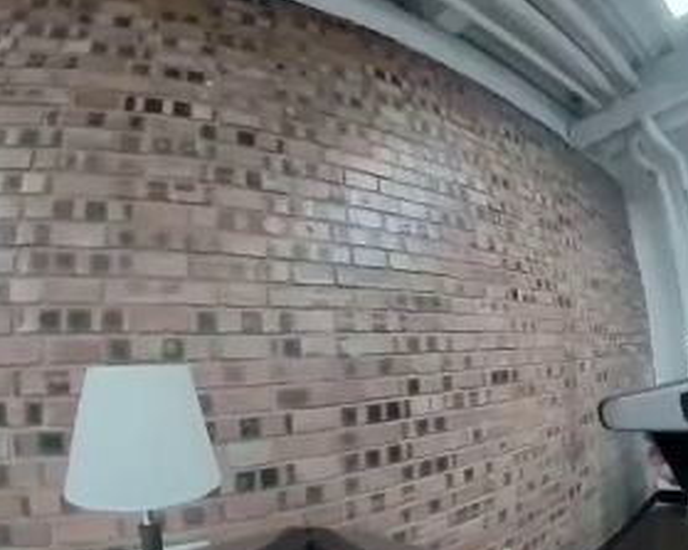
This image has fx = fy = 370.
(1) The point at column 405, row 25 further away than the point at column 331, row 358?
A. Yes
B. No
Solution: A
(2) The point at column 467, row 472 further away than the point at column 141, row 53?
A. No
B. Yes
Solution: B
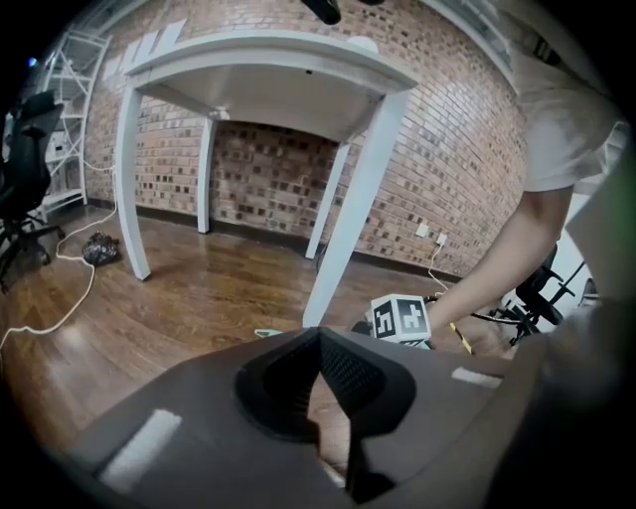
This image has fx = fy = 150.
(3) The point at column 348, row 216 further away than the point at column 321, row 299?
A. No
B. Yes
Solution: A
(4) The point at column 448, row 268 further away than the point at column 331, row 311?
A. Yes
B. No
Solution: A
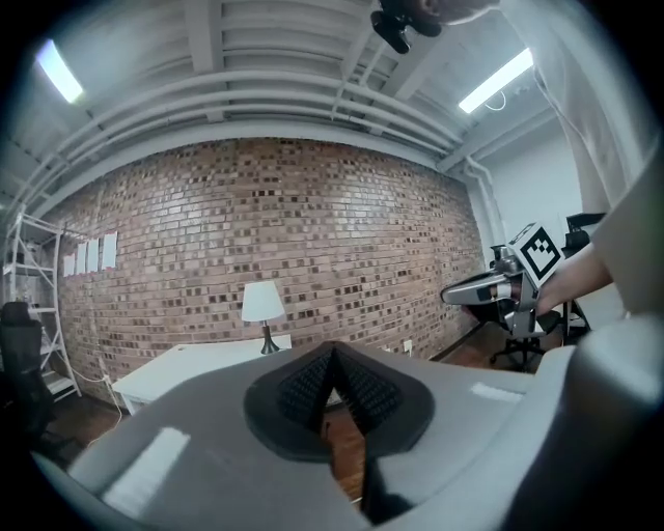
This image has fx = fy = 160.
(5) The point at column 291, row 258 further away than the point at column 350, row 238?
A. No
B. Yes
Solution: A
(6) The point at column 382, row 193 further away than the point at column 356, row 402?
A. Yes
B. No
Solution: A
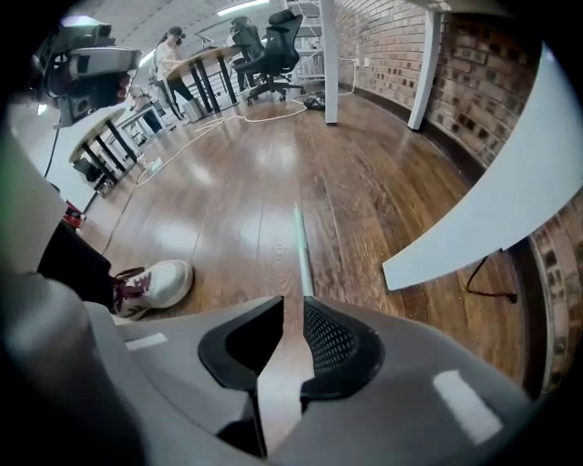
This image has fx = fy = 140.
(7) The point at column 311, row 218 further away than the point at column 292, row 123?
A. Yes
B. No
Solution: B
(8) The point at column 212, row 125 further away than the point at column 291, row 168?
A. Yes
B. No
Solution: A
